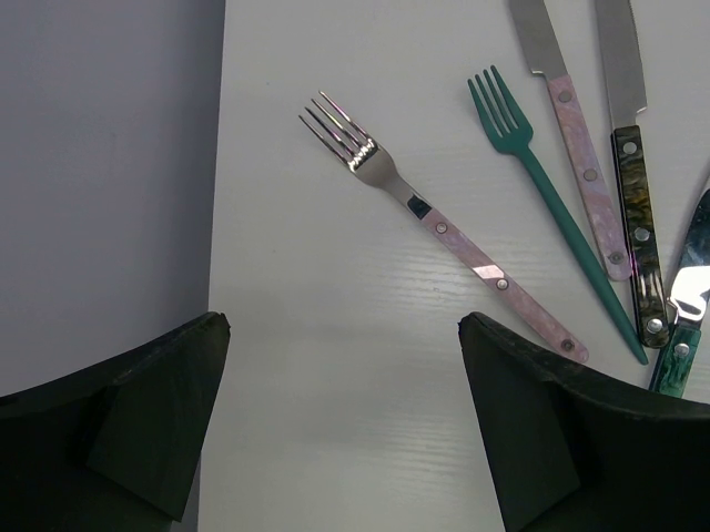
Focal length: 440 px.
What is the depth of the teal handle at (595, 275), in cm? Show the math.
True size: about 13.0 cm
Opposite edges: (522, 150), (648, 363)
Size in the image = sqrt((648 - 522)^2 + (363 - 150)^2) = 247 px
Depth = focal length * true size / size in the image = 440 * 13.0 / 247 = 23.2 cm
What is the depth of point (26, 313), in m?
0.362
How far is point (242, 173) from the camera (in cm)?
30.2
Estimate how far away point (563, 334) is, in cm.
22.8
